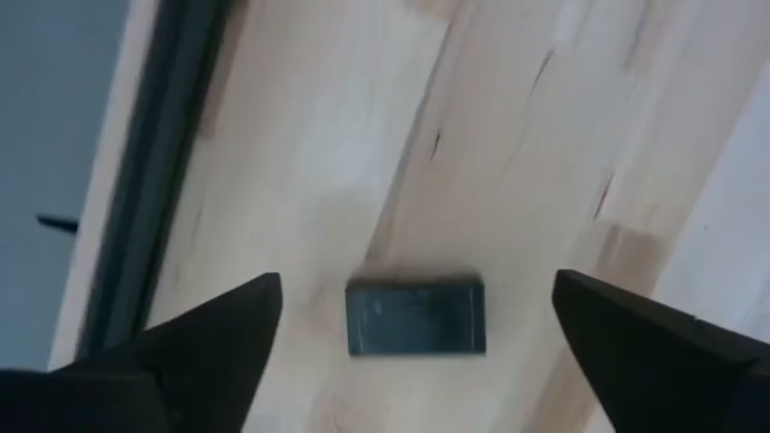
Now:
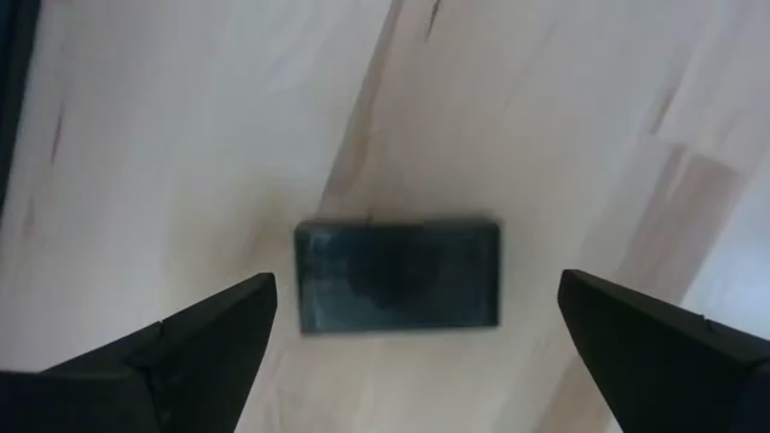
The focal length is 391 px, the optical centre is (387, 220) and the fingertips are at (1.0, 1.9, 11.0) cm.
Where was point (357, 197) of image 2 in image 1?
[387, 263]
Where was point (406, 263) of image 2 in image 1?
[420, 309]
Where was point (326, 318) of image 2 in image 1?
[367, 344]
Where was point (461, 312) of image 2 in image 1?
[459, 342]
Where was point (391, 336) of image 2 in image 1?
[413, 359]
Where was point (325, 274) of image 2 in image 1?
[366, 317]
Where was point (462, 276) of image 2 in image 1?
[457, 319]
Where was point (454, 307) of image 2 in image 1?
[451, 340]
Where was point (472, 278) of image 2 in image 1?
[463, 320]
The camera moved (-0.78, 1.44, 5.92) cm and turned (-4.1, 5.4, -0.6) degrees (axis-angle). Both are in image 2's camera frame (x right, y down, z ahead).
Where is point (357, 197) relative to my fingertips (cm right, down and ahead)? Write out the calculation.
Match in image 1: (387, 263)
Lens distortion: small
With the camera's turn undone = (387, 263) rotated by (4.1, -5.4, 0.6) degrees = (350, 235)
Shift in y = 235 − 197 = 38 px
Pixels from centre = 235 − 220 = 15 px
Depth = (focal length × move down − pixels from centre × move ahead) / shift = (391 × 1.44 − 15 × 5.92) / 38 = (563.04 − 88.8) / 38 = 474.24 / 38 = 12.5 cm
Right of the camera = (x − centre x) × depth / focal length = (357 − 387) × 12.5 / 391 = -1.0 cm
Down from the camera = (y − centre y) × depth / focal length = (197 − 220) × 12.5 / 391 = -0.7 cm
From the fingertips = (right, down, depth) − fingertips = (-1.0, -0.7, 12.5) − (1.0, 1.9, 11.0) = (-2.0, -2.6, 1.5) cm
Is that point where the fingertips would close? no
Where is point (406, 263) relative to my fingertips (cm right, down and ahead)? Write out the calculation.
Match in image 1: (420, 309)
Lens distortion: small
With the camera's turn undone = (420, 309) rotated by (4.1, -5.4, 0.6) degrees = (382, 280)
Shift in x = 382 − 406 = -24 px
Pixels from centre = 382 − 387 = -5 px
Depth = (focal length × move right − pixels from centre × move ahead) / shift = (391 × (-0.78) − (-5) × 5.92) / (-24) = (-304.98 − (-29.6)) / (-24) = -275.38 / (-24) = 11.5 cm
Right of the camera = (x − centre x) × depth / focal length = (406 − 387) × 11.5 / 391 = 0.6 cm
Down from the camera = (y − centre y) × depth / focal length = (263 − 220) × 11.5 / 391 = 1.3 cm
From the fingertips = (right, down, depth) − fingertips = (0.6, 1.3, 11.5) − (1.0, 1.9, 11.0) = (-0.4, -0.6, 0.5) cm
Is that point where the fingertips would close? maybe
